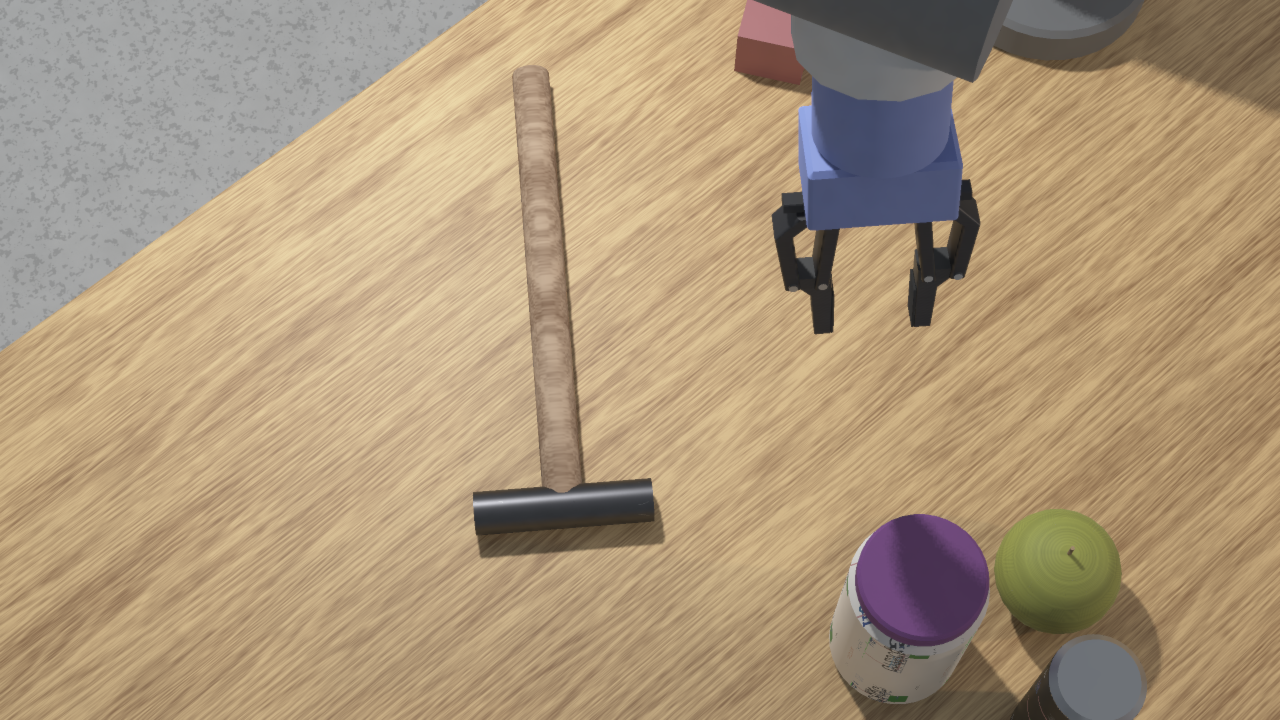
The hammer at [551, 353] is how far from the camera? No need to be exact.
Answer:
Around 1.3 m.
Give me the range from the camera to the jar at [909, 608]. No need to be exact.
Answer:
It's roughly 1.1 m from the lens.
Quick one: depth of pixel [815, 671]? No need to be exact.
Answer:
Maybe 1.2 m.
what's the real distance the hammer at [551, 353] to pixel [139, 653]
No need to be exact.
Answer:
The distance is about 0.3 m.
please estimate depth for pixel [969, 539]
No need to be exact.
Answer:
The depth is 1.1 m.
What's the camera-distance offset of pixel [455, 5] beyond pixel [885, 220]? No need to be exact.
Answer:
by 1.2 m
